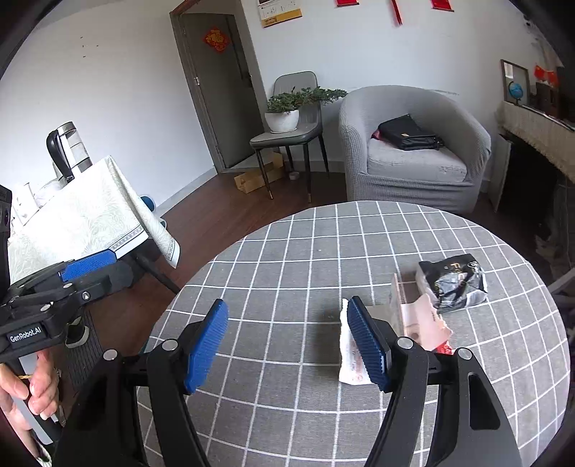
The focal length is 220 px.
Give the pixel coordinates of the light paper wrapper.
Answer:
[350, 359]

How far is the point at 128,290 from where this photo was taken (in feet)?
3.559

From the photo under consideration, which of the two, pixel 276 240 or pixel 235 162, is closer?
pixel 276 240

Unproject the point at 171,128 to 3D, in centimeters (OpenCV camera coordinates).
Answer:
(-109.2, -107.9, 167.7)

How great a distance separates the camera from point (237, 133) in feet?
7.635

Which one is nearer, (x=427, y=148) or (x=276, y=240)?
(x=276, y=240)

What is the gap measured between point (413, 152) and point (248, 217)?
1.034 meters

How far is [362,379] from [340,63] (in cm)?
159.8

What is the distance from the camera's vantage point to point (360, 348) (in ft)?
0.288

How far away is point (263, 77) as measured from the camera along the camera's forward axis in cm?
135.5

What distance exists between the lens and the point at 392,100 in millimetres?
1000

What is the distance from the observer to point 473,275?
154 mm

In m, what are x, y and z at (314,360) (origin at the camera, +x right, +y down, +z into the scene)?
(0.022, 0.098, 0.163)

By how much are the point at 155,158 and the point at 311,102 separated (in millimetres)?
1422

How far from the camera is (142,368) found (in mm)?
61

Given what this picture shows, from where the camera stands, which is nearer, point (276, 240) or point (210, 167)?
point (276, 240)

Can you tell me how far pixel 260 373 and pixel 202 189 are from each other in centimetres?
212.9

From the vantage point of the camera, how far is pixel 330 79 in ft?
3.835
